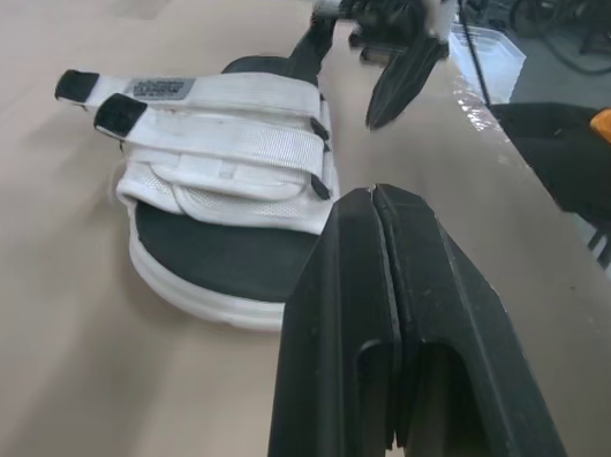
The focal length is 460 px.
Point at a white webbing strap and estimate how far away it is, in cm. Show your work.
Location: (257, 92)
Edge pixels: (57, 87), (319, 97)
Size in the image = sqrt((319 - 57)**2 + (97 - 87)**2) = 262 px
Real size ~ 14.1 cm
Depth = focal length * real size / size in the image = 460 * 14.1 / 262 = 24.8 cm
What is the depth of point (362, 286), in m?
0.06
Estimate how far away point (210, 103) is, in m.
0.23
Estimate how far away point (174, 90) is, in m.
0.23
